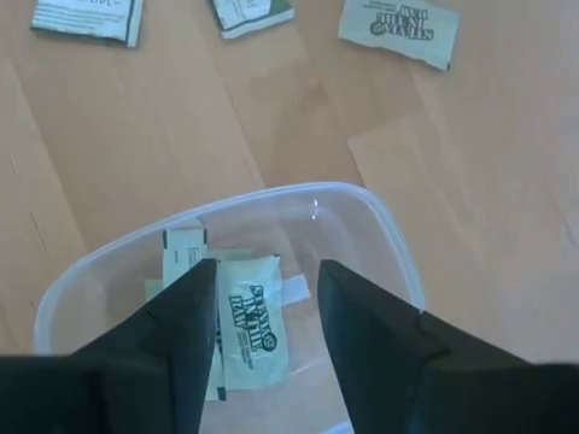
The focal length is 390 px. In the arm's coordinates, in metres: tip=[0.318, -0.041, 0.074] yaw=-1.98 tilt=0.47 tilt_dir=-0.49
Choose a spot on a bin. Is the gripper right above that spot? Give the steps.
Bin: pixel (348, 234)
Going straight down, the gripper lands at: (248, 274)
Offset right in the image ≈ 0.053 m
Offset up in the image ≈ 0.020 m
Image right, in the arm's axes = (cos(yaw), sin(yaw)) = (cos(-1.98), sin(-1.98)) = (-0.398, -0.917)
Image up, in the arm's axes = (-sin(yaw), cos(yaw)) = (0.917, -0.398)
Move = offset right · image right + offset up · image up = 0.053 · (-0.398, -0.917) + 0.020 · (0.917, -0.398) = (-0.003, -0.057) m
New position = tip + move = (0.318, -0.041) + (-0.003, -0.057) = (0.315, -0.098) m
Length of the move = √((-0.003)² + (-0.057)²) = 0.057 m
Lined up (within 0.02 m)? 0.057 ≥ 0.02, so no
